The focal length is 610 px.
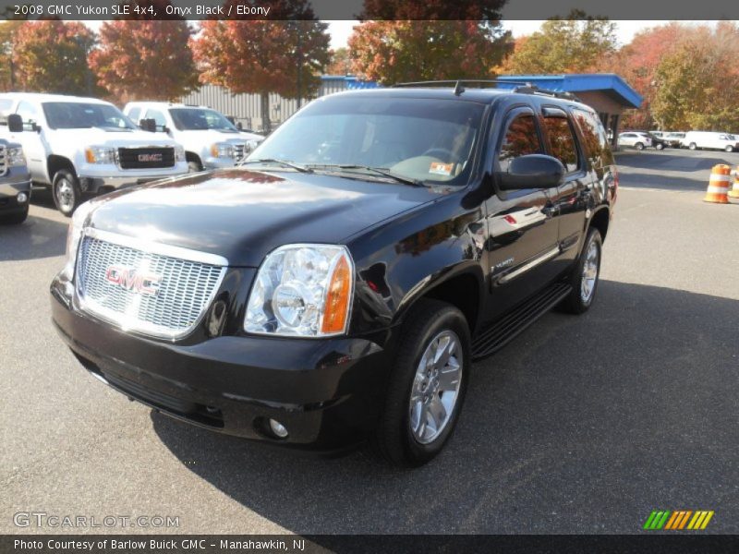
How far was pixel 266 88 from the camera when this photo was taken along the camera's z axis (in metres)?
23.2

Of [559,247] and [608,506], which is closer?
[608,506]

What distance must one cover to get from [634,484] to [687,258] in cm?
638

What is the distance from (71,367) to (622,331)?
14.3ft

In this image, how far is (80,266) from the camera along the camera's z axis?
9.93 ft

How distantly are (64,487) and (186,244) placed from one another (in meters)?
1.32

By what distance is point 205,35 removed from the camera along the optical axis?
2212 cm

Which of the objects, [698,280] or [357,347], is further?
[698,280]

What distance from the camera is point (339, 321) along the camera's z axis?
8.17 ft

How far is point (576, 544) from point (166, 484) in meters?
1.88

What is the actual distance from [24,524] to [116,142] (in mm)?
8003

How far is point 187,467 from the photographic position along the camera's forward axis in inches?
120

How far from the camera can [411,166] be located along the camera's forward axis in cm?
361

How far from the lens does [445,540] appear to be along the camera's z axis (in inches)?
102

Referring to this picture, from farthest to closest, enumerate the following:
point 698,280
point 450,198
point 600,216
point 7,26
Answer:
point 7,26 → point 698,280 → point 600,216 → point 450,198

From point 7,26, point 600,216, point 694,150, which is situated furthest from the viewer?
point 694,150

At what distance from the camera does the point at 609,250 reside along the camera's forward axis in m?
8.80

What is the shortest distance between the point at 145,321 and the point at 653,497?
250 cm

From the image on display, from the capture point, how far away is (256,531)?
2.62 m

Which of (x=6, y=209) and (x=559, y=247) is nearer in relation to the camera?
(x=559, y=247)

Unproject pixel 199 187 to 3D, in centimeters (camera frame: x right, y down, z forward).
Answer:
(-92, -48, 328)

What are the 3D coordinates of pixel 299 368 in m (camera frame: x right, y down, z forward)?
(-0.27, 0.35, 2.36)

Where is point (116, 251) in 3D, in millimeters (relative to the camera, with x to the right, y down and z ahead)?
(-1168, -117, 2826)
